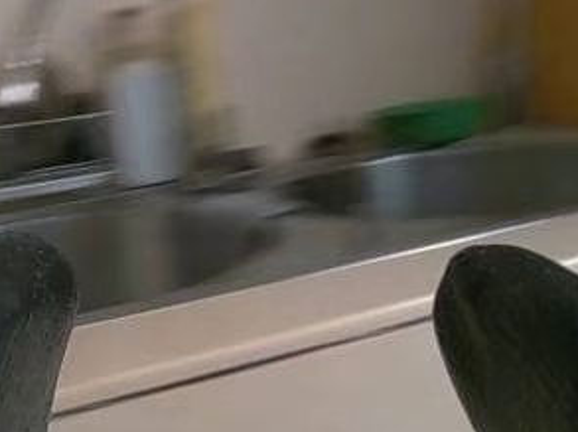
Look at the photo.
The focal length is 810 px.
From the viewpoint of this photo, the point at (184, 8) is 86.5 cm away.
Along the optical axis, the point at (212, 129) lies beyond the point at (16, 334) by 80.0 cm.
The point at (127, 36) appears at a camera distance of 84.7 cm.
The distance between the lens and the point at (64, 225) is 77.1 cm.
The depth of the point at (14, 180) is 78.7 cm.
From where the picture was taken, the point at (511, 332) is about 8.8 cm away.
